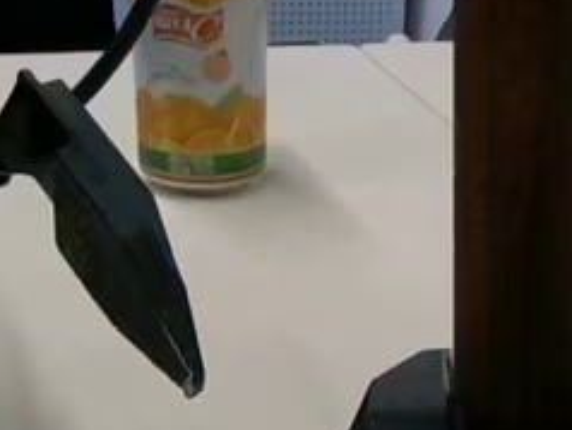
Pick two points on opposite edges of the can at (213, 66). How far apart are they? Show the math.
Actual size ~ 5.8 cm
Edge pixels: (135, 66), (265, 66)
Size in the image = 265 - 135 = 130 px
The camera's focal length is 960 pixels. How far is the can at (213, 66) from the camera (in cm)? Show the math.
Depth = focal length * actual size / size in the image = 960 * 5.8 / 130 = 42.8 cm
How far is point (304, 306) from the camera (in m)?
0.373
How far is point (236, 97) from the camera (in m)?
0.438
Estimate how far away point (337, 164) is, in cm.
50.0
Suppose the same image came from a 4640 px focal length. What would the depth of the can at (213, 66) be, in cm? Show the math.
Depth = focal length * actual size / size in the image = 4640 * 5.8 / 130 = 207.0 cm
